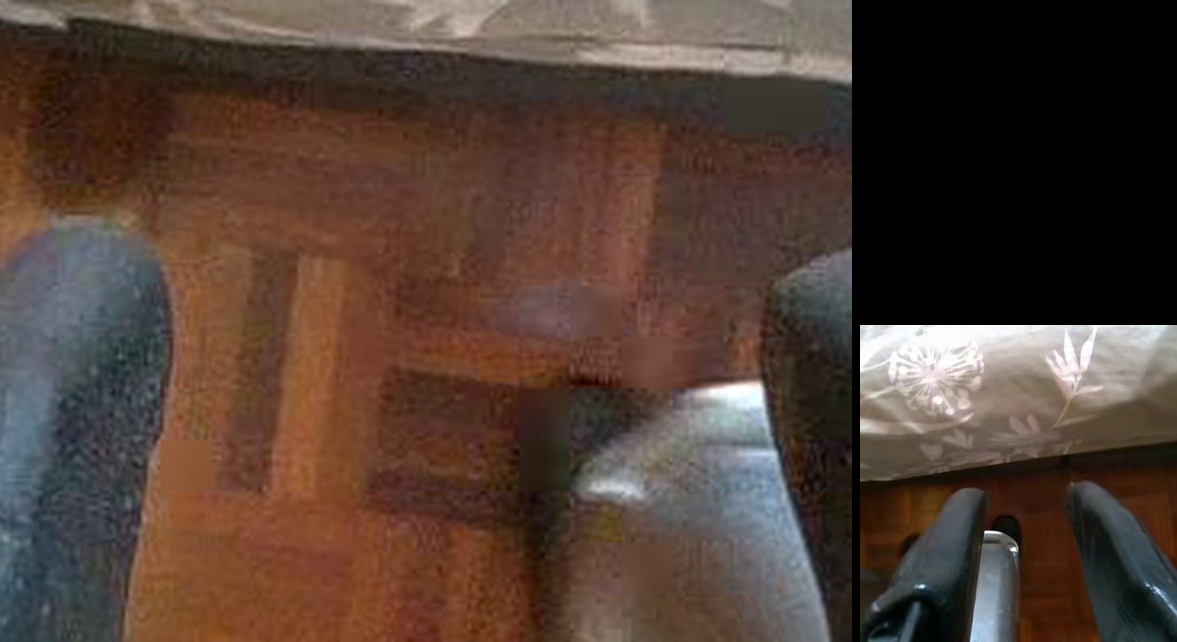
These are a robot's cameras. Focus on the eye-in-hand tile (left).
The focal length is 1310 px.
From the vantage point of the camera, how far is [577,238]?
67.6 cm

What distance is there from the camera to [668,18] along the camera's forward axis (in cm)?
36.5

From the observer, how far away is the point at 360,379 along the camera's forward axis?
2.248 ft

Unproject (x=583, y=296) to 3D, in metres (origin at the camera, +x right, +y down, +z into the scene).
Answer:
(0.082, -0.014, 0.679)

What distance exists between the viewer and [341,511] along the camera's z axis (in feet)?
2.277

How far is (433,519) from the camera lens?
0.693 m

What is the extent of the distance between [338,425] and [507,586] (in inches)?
4.83

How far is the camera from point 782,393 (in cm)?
10.3

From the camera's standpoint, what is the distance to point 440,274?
0.677 metres

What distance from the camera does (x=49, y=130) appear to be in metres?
0.669

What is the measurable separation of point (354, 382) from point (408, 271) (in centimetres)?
6.6

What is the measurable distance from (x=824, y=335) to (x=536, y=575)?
2.001 feet

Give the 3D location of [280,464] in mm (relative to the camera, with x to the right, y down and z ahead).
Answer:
(-78, 74, 691)

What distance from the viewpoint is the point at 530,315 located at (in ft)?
2.232

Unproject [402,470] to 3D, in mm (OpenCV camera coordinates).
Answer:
(-13, 77, 691)
